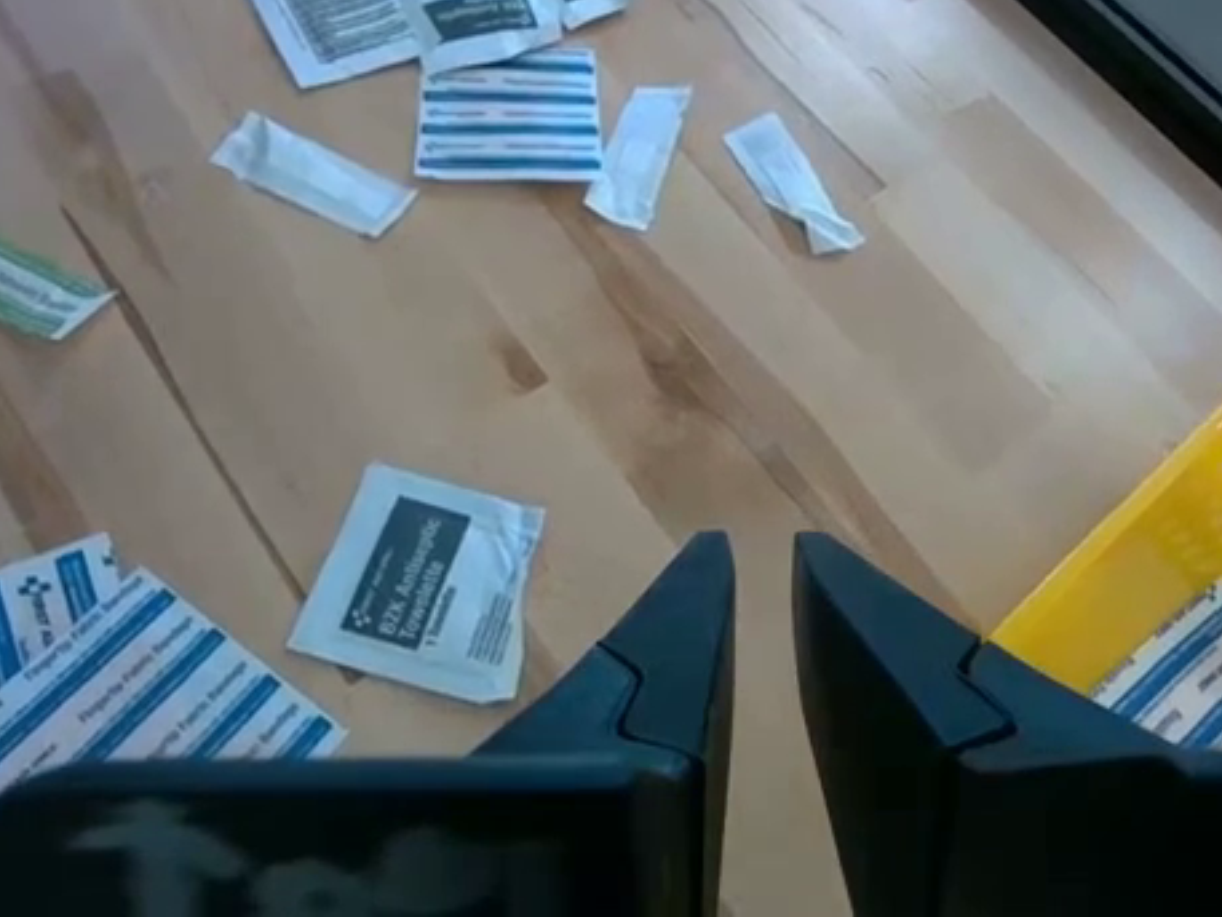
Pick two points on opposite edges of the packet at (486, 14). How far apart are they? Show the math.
Actual size: about 5.4 cm
Endpoints: (405, 14), (560, 14)
Size in pixels = 560 - 405 = 155 px
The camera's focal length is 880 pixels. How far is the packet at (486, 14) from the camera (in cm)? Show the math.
Distance = focal length * actual size / size in pixels = 880 * 5.4 / 155 = 30.7 cm
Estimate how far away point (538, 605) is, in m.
0.224
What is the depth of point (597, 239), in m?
0.278
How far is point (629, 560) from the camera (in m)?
0.234
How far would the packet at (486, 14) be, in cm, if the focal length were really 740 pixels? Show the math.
Distance = focal length * actual size / size in pixels = 740 * 5.4 / 155 = 25.8 cm
